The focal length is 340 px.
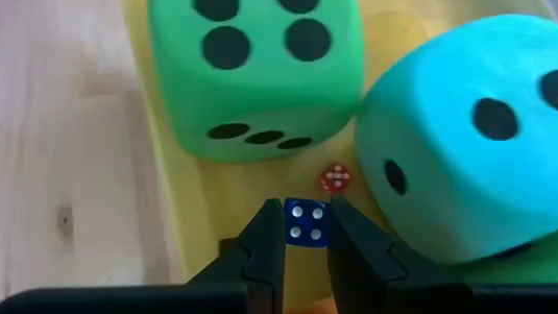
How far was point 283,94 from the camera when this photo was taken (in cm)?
11.7

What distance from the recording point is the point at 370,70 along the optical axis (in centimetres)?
21.5

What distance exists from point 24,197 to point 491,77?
0.723 feet

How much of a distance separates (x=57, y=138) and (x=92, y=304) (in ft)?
0.594

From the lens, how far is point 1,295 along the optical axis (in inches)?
6.33

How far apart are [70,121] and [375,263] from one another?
7.30 inches

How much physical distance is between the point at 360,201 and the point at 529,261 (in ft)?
0.277

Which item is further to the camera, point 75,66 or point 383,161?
point 75,66

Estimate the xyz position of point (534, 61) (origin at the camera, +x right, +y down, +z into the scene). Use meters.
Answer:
(0.094, -0.035, 0.125)

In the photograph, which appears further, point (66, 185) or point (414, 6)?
point (414, 6)

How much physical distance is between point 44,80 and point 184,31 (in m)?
0.126

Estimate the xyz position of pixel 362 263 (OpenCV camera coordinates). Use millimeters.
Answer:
(17, 21, 68)

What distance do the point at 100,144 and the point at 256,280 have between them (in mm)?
159

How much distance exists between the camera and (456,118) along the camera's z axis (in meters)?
0.118

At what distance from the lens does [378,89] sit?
0.461 feet

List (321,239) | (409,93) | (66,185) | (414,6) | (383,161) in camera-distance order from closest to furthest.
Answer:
(321,239) < (409,93) < (383,161) < (66,185) < (414,6)

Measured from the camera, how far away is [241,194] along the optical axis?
0.186m

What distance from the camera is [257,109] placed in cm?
12.0

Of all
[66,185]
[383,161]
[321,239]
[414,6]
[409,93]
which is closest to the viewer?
[321,239]

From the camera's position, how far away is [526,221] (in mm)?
110

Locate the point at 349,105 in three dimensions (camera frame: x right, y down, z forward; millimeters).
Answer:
(27, -20, 131)

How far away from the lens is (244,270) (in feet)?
0.206

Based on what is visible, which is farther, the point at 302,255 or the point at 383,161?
the point at 302,255
